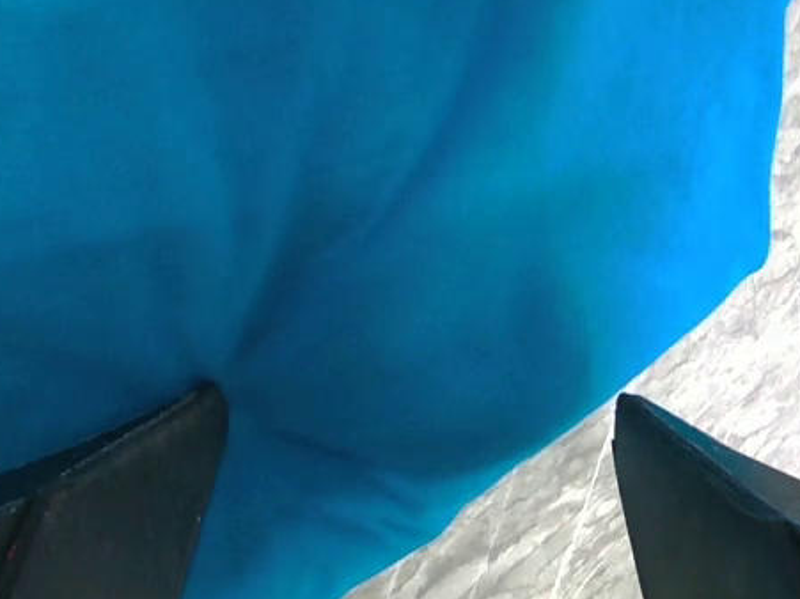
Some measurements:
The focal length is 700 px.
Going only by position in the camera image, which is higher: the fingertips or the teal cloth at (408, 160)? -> the teal cloth at (408, 160)
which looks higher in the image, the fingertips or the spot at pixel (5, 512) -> the fingertips
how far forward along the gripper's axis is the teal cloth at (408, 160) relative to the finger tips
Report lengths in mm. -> 47
